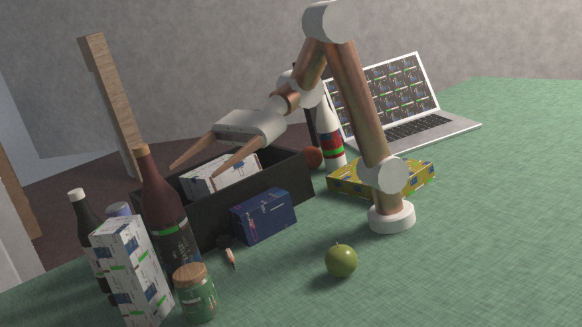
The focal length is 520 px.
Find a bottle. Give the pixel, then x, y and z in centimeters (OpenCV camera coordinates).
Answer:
(329, 136), at (10.3, -7.1, 138.1)

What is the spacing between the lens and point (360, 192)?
1211 millimetres

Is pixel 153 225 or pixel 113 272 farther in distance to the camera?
pixel 153 225

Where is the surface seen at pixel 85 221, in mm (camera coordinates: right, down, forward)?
(-420, 119, 1057)

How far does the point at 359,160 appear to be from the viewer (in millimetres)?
1052

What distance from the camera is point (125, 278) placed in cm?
91.4

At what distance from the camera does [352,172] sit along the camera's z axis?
127.3 cm

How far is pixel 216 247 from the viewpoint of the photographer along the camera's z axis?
1.176 m

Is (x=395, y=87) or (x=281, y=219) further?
(x=395, y=87)

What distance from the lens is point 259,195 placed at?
1.191 m

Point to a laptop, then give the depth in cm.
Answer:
[402, 107], 163.8 cm

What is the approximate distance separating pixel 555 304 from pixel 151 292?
2.173ft

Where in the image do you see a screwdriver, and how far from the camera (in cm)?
(230, 257), 108.9 cm

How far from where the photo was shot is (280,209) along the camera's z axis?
1161 millimetres

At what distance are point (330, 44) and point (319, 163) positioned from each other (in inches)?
23.01

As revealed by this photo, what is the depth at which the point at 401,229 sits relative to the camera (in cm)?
102.9

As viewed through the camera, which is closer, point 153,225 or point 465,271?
point 465,271

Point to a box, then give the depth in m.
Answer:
(207, 185), 1.187 m

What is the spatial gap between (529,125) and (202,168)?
873mm

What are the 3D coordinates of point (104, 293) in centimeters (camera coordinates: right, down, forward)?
(-40.0, 27.9, 110.8)

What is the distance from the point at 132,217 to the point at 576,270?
741 mm
